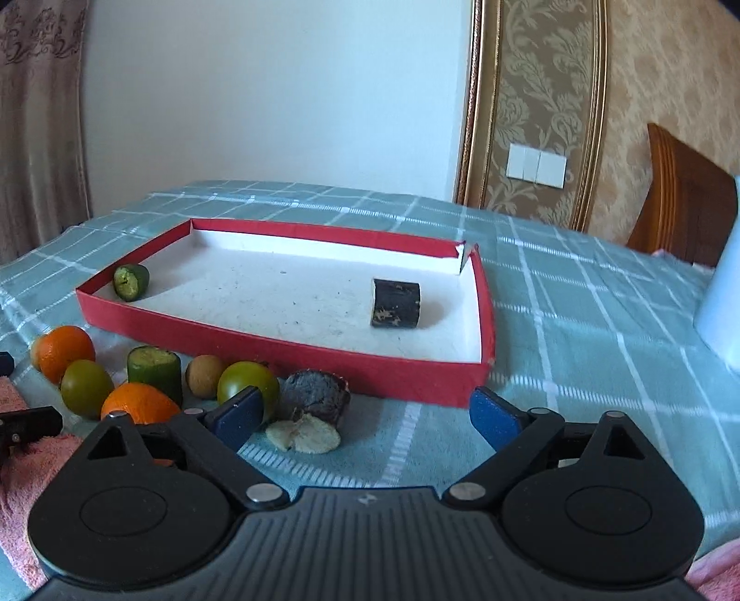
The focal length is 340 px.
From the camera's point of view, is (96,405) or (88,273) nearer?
(96,405)

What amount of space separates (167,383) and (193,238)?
0.260 meters

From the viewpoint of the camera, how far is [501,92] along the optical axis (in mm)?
684

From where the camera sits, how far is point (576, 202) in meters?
0.812

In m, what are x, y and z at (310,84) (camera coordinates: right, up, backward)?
(-0.151, 0.591, -0.769)

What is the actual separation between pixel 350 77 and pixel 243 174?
16.05 inches

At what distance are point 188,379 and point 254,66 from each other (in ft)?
3.041

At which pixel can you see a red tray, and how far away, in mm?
[277, 342], 182 mm

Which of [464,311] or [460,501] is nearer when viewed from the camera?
[460,501]

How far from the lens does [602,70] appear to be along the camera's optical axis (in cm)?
61.3

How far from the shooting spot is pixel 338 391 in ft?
0.521

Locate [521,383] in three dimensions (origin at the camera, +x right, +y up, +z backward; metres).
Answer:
(0.103, -0.050, -0.211)

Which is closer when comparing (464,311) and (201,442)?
(201,442)

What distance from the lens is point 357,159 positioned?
2.853 ft

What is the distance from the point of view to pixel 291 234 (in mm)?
354

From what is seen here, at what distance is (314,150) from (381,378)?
2.732ft

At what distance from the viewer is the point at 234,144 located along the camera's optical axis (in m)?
0.856

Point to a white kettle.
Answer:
(721, 296)

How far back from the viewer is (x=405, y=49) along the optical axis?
0.711m
